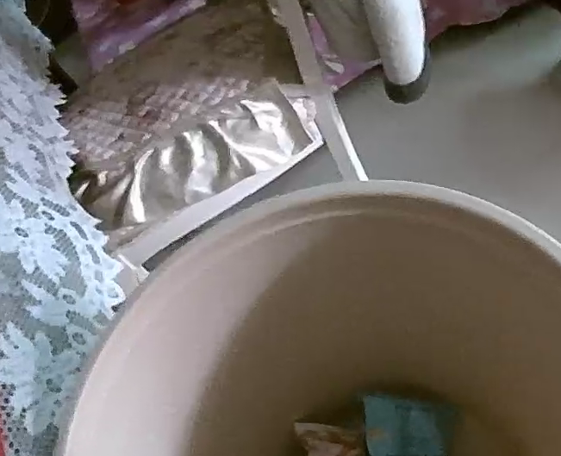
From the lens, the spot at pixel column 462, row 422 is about 36.8 cm away.
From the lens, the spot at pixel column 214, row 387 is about 31.1 cm away.
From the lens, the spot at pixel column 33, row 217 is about 44.2 cm away.
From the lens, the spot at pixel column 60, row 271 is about 42.8 cm away.
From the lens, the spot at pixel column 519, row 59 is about 125.1 cm away.
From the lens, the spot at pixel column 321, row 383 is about 36.5 cm away.
